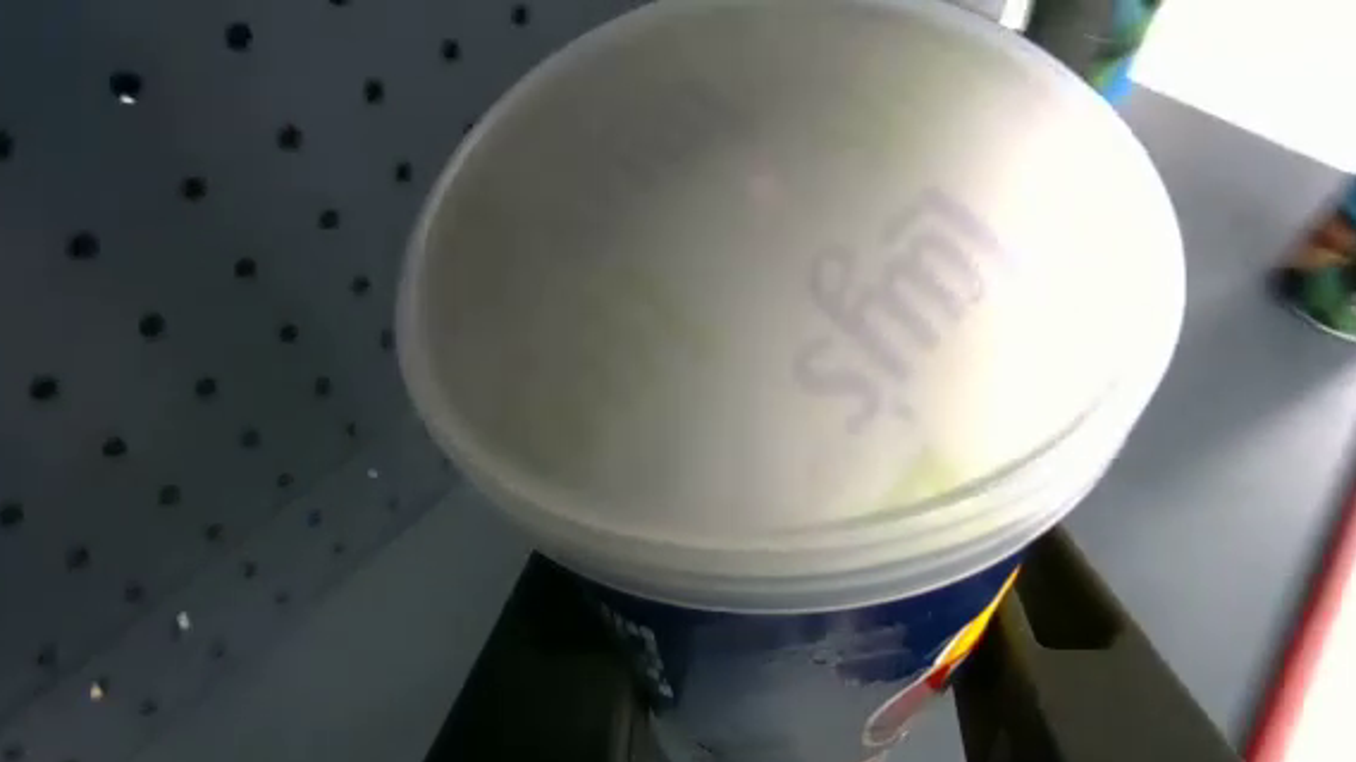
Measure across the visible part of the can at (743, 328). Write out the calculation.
True span: about 6.4 cm
Edge pixels: (471, 134), (1035, 536)
Span in pixels = sqrt((1035 - 471)^2 + (536 - 134)^2) = 693 px
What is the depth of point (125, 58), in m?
0.168
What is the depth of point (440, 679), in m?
0.289
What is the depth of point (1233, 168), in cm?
48.0
